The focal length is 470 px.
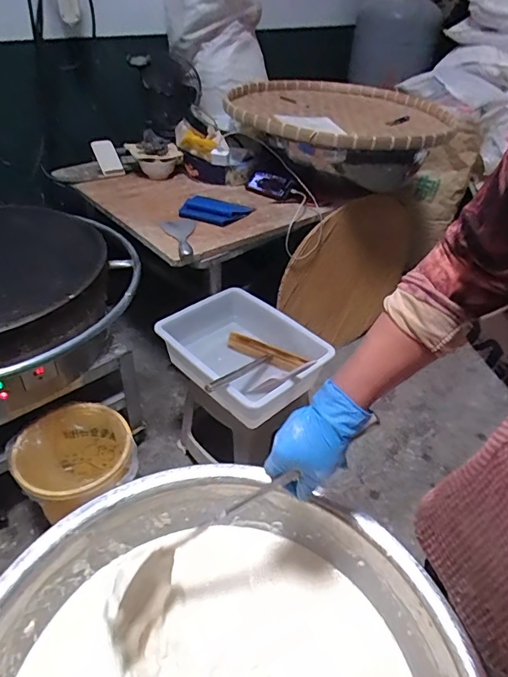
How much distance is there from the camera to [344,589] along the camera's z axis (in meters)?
0.630

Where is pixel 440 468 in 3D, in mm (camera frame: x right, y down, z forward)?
(539, 377, 1347)

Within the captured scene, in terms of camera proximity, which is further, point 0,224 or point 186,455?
point 186,455

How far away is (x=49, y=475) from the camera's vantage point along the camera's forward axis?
3.915 ft

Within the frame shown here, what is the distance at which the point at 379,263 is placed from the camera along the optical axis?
66.74 inches

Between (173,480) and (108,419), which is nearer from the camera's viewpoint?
(173,480)

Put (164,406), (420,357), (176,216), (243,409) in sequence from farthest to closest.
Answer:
(164,406) > (176,216) > (243,409) > (420,357)

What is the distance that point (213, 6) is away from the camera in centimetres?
137.3

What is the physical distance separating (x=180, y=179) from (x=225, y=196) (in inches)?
7.81

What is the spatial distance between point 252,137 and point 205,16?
36.0 cm

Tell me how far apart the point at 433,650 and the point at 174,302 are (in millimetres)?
1355

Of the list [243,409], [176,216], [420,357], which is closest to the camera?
[420,357]

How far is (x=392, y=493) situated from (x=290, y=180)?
947 millimetres

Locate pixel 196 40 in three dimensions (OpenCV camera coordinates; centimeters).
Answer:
(-17.8, -92.0, 144.0)

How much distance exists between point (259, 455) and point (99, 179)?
101.0 cm

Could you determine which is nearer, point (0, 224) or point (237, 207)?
point (0, 224)

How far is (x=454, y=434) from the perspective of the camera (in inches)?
55.91

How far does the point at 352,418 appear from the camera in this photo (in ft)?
1.540

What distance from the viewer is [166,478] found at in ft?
2.161

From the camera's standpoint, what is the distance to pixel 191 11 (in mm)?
1375

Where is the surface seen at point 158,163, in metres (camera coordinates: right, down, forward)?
(-0.293, -0.535, 1.425)

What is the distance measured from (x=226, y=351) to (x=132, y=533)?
0.600 meters

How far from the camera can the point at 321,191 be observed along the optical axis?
54.39 inches
